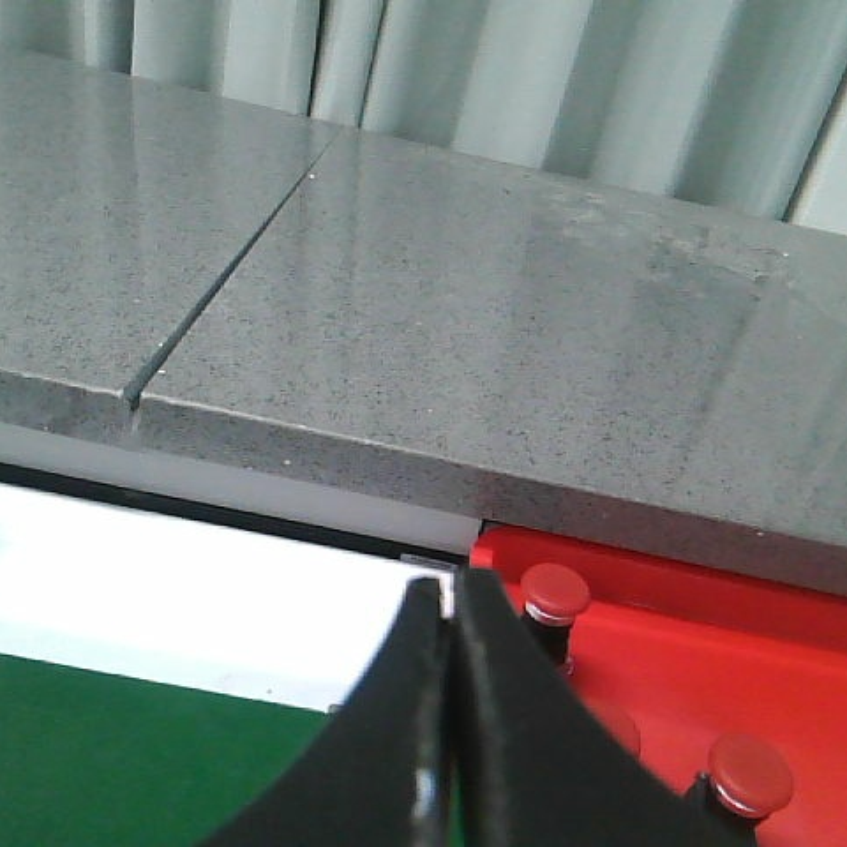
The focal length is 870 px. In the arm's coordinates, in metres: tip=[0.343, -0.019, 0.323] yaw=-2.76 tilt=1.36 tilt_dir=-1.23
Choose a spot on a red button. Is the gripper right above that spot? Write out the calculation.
Red button: at (754, 784)
Where the gripper would land: below the picture
Gap right in the picture ≈ 0.171 m
Gap up in the picture ≈ 0.157 m
Picture right, in the arm's axes = (cos(yaw), sin(yaw)) = (cos(-2.76), sin(-2.76)) = (-0.928, -0.372)
Picture up, in the arm's axes = (-sin(yaw), cos(yaw)) = (0.372, -0.928)
Move = gap right × picture right + gap up × picture up = 0.171 × (-0.928, -0.372) + 0.157 × (0.372, -0.928) = (-0.100, -0.209) m
Goal = tip + move = (0.343, -0.019) + (-0.100, -0.209) = (0.243, -0.228) m
Distance to move = √((-0.100)² + (-0.209)²) = 0.232 m
Lined up (within 0.02 m)? 0.232 ≥ 0.02, so no
